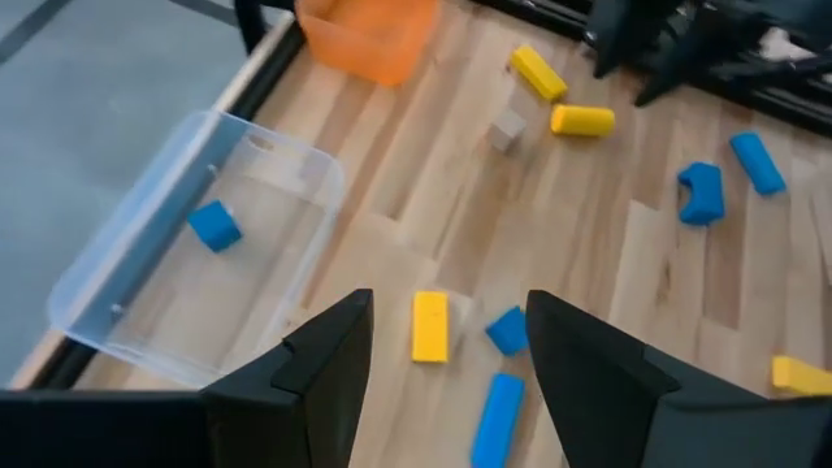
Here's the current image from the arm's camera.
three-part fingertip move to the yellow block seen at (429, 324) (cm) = left 0.1; down 14.1; forward 22.4
